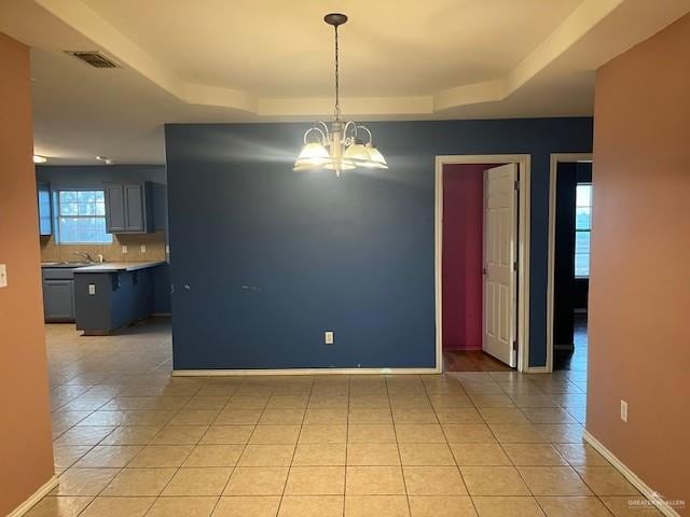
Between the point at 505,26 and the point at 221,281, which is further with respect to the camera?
the point at 221,281

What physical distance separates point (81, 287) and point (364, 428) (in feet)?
15.9

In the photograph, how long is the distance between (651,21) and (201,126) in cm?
361

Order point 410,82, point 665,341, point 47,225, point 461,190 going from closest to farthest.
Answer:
1. point 665,341
2. point 410,82
3. point 461,190
4. point 47,225

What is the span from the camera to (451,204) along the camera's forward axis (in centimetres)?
544

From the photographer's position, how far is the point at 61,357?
17.6 feet

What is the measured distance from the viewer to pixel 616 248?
273cm

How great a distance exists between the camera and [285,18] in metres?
2.55

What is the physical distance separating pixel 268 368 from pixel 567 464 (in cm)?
275

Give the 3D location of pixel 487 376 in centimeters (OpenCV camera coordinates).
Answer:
(139, 114, 450)

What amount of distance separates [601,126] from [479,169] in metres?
2.51

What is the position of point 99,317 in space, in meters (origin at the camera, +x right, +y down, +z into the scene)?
(-3.35, 0.80, 6.34)

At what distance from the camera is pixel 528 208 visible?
14.7 ft

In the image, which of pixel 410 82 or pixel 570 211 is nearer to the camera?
pixel 410 82

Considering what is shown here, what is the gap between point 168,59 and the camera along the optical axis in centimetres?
317

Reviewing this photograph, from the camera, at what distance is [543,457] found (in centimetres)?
292

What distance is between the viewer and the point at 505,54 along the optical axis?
3.15 meters

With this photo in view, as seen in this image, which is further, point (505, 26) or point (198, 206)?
point (198, 206)

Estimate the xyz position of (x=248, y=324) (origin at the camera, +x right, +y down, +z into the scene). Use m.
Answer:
(-0.95, 0.65, 4.55)

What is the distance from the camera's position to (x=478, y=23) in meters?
2.64

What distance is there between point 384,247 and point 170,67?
238 centimetres

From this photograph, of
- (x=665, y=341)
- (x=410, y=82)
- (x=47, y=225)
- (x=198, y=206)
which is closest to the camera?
(x=665, y=341)

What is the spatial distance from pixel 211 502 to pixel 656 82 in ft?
10.5
